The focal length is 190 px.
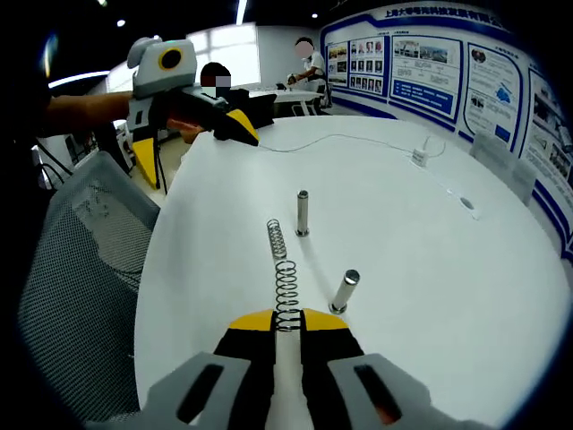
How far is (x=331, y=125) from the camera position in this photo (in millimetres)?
612

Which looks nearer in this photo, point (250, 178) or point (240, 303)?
point (240, 303)

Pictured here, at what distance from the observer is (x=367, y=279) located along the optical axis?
18.2 cm

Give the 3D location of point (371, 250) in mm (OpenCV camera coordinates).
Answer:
(97, 35, 209)

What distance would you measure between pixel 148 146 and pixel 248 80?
4.571 metres

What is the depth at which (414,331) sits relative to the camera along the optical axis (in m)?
0.130

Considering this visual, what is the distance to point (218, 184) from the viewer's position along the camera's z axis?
1.074 feet

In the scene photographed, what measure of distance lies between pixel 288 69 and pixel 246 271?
4742 millimetres

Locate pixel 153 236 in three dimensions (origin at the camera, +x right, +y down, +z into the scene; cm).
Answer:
(-20.9, 2.4, 23.4)

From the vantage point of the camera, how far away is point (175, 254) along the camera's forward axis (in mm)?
210

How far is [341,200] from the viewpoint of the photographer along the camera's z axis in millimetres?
281

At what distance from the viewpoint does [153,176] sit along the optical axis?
0.108 meters

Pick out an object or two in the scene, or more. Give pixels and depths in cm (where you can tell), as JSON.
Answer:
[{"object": "table", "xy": [448, 296]}, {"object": "spring", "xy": [286, 288], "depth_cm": 17.8}]

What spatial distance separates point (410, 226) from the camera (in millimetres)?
235

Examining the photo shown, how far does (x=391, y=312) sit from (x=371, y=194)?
19.6 cm

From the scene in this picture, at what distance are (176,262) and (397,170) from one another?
1.442 ft

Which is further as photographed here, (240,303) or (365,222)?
(365,222)

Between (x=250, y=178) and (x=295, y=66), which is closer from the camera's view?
(x=250, y=178)
